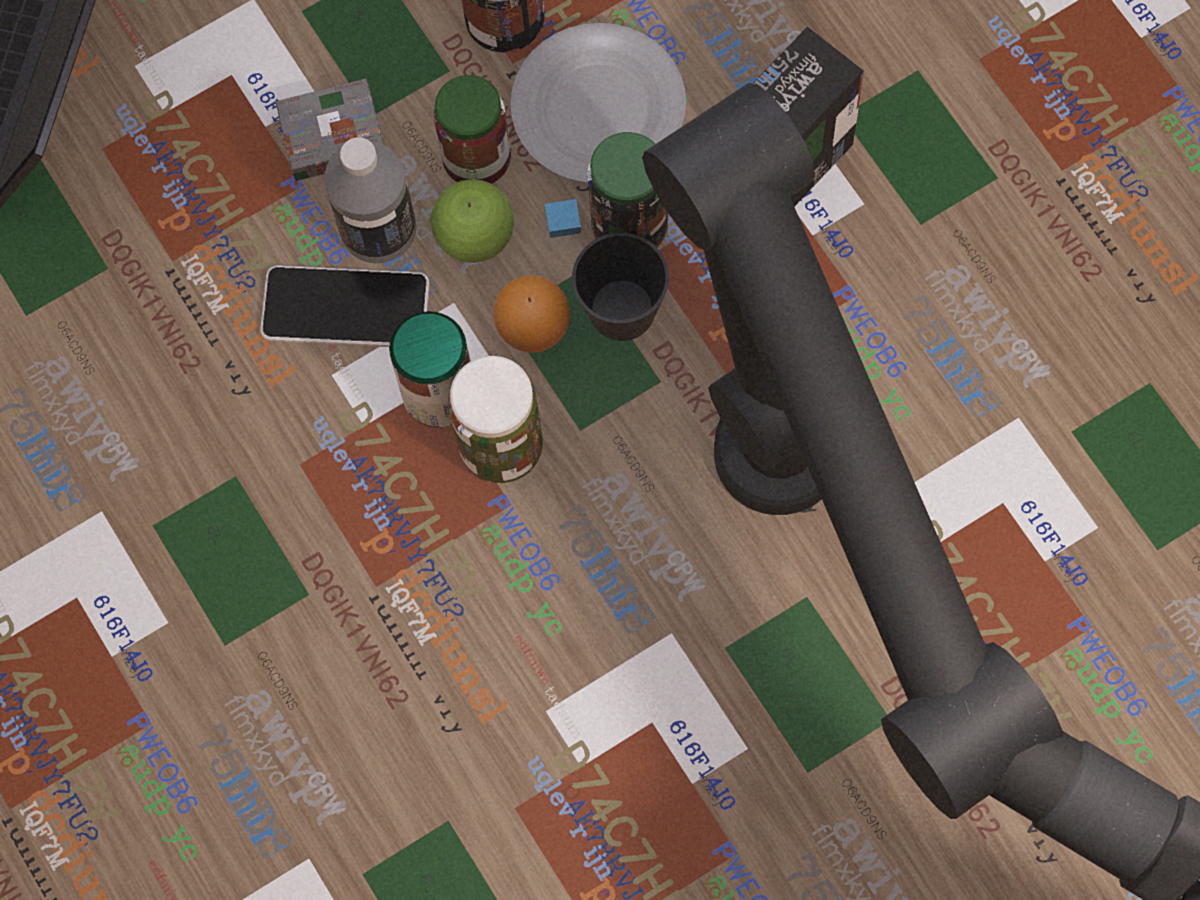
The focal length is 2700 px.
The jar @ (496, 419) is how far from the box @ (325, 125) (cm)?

~38 cm.

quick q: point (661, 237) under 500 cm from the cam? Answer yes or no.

Yes.

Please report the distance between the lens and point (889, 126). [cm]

~246 cm.

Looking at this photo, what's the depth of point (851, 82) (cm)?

~231 cm.

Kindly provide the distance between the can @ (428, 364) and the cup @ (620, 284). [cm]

~23 cm.

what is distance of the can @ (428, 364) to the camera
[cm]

~227 cm.

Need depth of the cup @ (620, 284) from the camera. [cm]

~241 cm.

